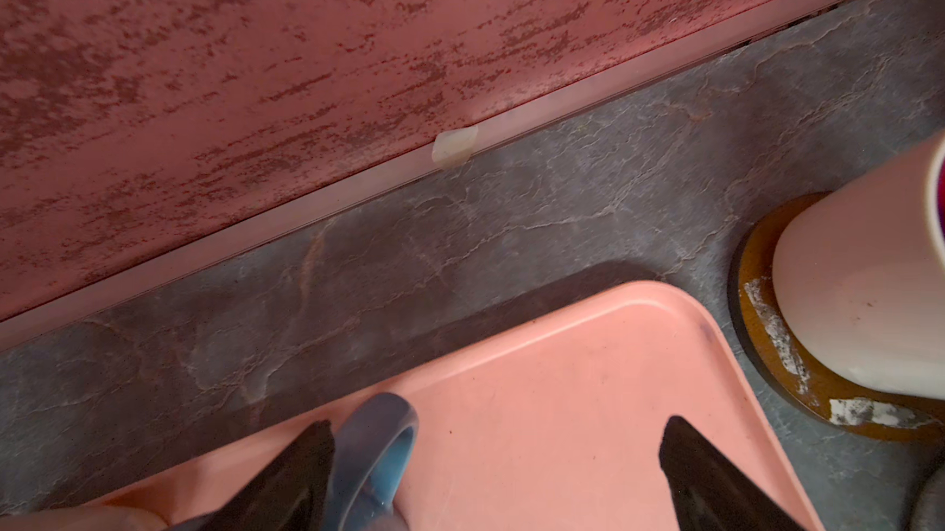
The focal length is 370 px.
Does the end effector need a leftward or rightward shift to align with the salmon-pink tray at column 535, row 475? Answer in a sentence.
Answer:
The side of the gripper that the salmon-pink tray at column 535, row 475 is on is the right.
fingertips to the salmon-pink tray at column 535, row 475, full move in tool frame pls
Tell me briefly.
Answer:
Move 0.020m right, 0.089m down and 0.046m forward.
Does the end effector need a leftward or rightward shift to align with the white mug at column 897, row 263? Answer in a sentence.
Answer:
The side of the gripper that the white mug at column 897, row 263 is on is the right.
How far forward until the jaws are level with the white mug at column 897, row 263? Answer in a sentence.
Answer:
Along the gripper's pointing direction, the white mug at column 897, row 263 lies ahead of the fingertips by 0.032m.
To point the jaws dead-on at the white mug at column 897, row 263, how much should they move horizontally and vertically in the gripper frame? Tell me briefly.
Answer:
It's 0.122m right and 0.030m up.
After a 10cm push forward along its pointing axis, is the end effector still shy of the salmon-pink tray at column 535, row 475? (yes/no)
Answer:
No
